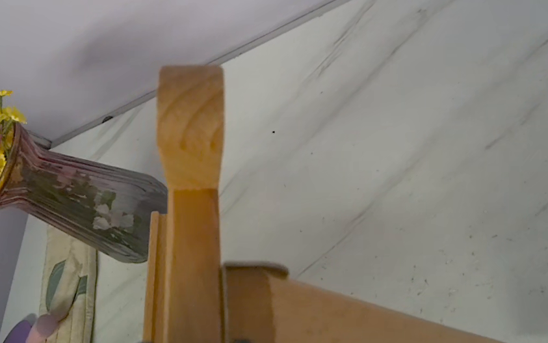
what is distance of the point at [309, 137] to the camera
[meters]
0.458 meters or so.
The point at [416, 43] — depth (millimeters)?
Close to 422 millimeters.
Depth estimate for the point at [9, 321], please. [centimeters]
Estimated at 68.6 centimeters.
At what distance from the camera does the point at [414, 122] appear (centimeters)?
It's roughly 40.1 centimeters from the lens.
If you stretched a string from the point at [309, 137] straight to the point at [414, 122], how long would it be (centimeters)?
Best guess: 10.1 centimeters.
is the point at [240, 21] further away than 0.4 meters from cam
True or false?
true
